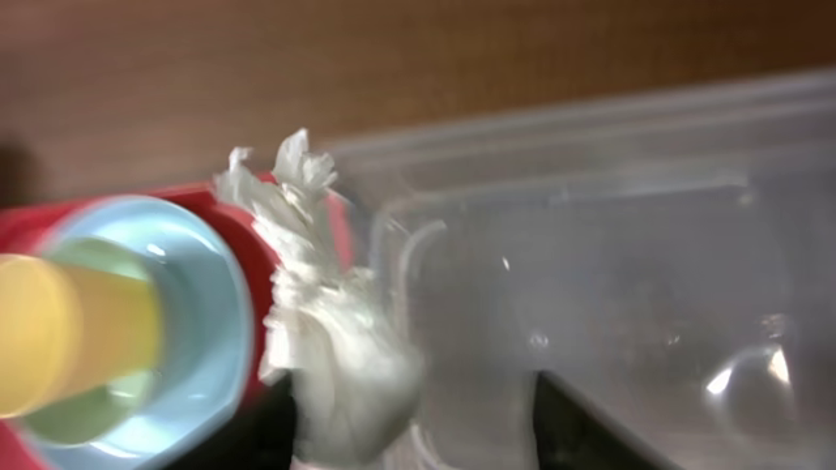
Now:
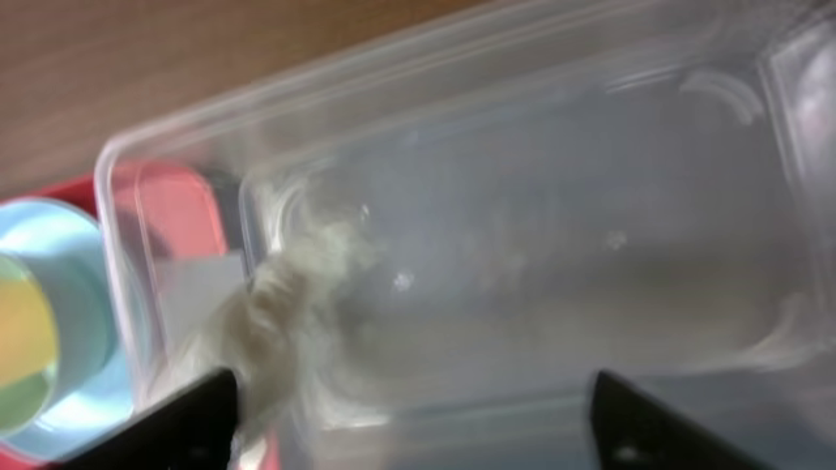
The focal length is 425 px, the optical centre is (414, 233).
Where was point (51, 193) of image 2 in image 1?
[163, 195]
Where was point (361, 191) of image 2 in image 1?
[502, 241]
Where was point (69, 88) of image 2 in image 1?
[205, 97]
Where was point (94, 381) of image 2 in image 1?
[166, 401]
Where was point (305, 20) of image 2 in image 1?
[462, 70]
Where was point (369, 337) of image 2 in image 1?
[490, 396]
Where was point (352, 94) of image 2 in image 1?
[503, 145]
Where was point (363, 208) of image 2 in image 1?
[503, 259]
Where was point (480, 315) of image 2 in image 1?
[617, 389]
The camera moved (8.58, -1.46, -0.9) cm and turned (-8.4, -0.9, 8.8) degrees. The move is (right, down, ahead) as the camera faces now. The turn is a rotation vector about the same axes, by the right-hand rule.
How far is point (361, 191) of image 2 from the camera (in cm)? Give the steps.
Same point in image 1: (502, 241)
Lens distortion: small
Corrected for the turn = (502, 241) rotated by (8.4, 0.9, -8.8) degrees = (505, 164)
Shift in x = 505 - 361 = 144 px
Pixels from centre = 505 - 414 = 91 px
Depth = (focal length × move right - pixels from centre × move ahead) / shift = (425 × 8.58 - 91 × (-0.9)) / 144 = (3646.5 - (-81.9)) / 144 = 3728.4 / 144 = 25.9 cm
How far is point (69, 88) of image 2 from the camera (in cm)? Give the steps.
Same point in image 1: (205, 97)
Lens distortion: small
Corrected for the turn = (205, 97) rotated by (8.4, 0.9, -8.8) degrees = (178, 62)
Shift in x = 178 - 69 = 109 px
Pixels from centre = 178 - 414 = -236 px
Depth = (focal length × move right - pixels from centre × move ahead) / shift = (425 × 8.58 - (-236) × (-0.9)) / 109 = (3646.5 - 212.4) / 109 = 3434.1 / 109 = 31.5 cm
